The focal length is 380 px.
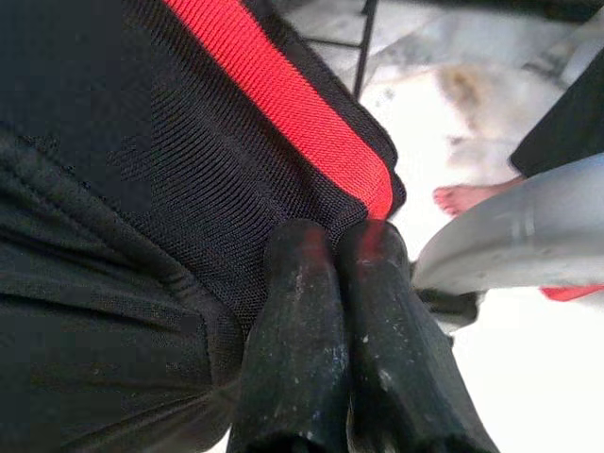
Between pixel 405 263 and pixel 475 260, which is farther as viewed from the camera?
pixel 475 260

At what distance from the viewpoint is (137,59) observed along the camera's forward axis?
8.0 centimetres

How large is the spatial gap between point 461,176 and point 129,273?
868mm

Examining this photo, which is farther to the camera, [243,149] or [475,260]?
[475,260]

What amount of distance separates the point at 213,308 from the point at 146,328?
1.7 centimetres

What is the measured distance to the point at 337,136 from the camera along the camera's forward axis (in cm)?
9.9

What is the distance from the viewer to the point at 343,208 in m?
0.102

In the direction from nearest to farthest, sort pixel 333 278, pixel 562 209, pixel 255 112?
1. pixel 333 278
2. pixel 255 112
3. pixel 562 209

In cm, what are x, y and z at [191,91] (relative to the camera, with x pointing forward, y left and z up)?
(8.6, 2.6, 3.2)

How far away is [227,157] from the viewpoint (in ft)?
0.307

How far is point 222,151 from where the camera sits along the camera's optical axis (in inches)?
3.66

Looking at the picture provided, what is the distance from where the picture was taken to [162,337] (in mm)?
95

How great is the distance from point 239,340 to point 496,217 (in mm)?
250

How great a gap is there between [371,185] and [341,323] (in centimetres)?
5.1

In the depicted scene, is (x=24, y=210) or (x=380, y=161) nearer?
(x=24, y=210)

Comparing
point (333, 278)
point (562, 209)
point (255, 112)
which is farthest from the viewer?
point (562, 209)

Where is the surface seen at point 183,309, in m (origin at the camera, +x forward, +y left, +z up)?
(0.098, 0.031, -0.021)

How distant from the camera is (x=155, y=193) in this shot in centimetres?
9.1

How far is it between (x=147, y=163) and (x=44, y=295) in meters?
0.036

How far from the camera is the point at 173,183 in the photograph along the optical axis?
3.61 inches

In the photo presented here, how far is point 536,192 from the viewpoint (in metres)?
0.265

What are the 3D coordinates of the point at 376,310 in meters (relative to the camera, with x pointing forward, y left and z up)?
(0.063, -0.012, -0.013)

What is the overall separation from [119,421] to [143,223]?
50 millimetres
